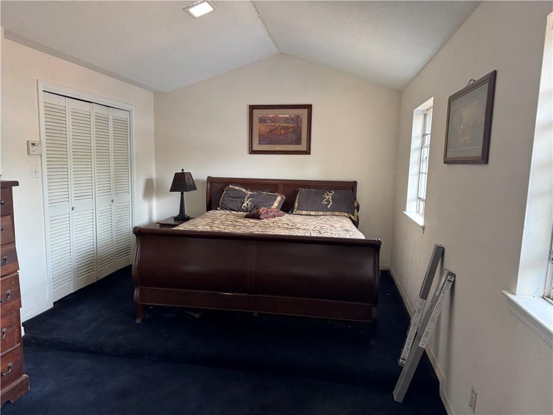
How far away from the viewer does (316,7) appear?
8.06 feet

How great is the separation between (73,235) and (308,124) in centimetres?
283

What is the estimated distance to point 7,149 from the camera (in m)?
2.50

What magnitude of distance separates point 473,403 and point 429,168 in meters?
1.61

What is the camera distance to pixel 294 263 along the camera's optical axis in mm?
2414

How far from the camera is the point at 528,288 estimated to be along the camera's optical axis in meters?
1.25

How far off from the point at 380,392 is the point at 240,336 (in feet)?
3.28

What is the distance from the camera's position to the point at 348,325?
8.65 ft

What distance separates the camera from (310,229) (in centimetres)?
306

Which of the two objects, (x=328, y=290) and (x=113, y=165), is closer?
(x=328, y=290)

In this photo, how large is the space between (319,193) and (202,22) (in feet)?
7.01

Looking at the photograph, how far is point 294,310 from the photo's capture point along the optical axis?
2.44m

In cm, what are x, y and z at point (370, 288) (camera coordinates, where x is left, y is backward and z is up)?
(-65, -234, -56)

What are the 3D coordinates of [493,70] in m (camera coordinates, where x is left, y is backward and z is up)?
(-0.98, -1.53, 0.62)

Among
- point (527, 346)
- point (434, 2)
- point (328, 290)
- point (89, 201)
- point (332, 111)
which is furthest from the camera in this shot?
point (332, 111)

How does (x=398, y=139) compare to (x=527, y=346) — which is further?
(x=398, y=139)

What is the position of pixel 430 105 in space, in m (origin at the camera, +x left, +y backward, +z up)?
(-1.32, -2.91, 0.88)

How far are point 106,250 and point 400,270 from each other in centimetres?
315

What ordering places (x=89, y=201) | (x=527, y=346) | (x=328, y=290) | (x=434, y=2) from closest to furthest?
1. (x=527, y=346)
2. (x=434, y=2)
3. (x=328, y=290)
4. (x=89, y=201)

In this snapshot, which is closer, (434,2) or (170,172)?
(434,2)

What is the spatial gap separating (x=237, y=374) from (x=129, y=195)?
2708 millimetres

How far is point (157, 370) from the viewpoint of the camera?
87.5 inches

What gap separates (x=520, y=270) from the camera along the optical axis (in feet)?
4.12
